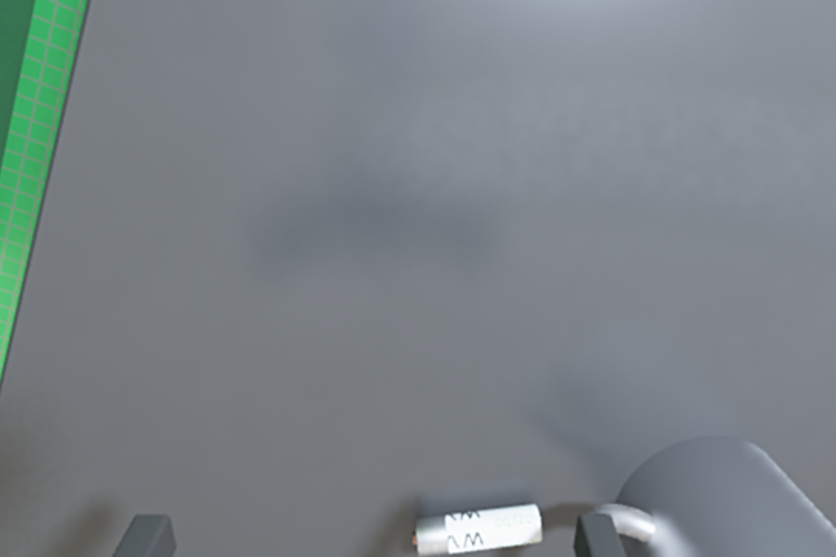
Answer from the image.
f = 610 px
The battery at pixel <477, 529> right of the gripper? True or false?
True.
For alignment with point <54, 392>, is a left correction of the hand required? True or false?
True.
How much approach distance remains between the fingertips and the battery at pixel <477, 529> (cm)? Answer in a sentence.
The forward offset of the battery at pixel <477, 529> from the gripper's fingertips along the gripper's pointing direction is 7.4 cm.
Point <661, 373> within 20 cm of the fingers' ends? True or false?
True.
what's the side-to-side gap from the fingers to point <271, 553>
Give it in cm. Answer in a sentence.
To line the gripper up with point <271, 553>, it needs to move 5.3 cm to the left.
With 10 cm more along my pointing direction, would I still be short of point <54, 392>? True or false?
False.
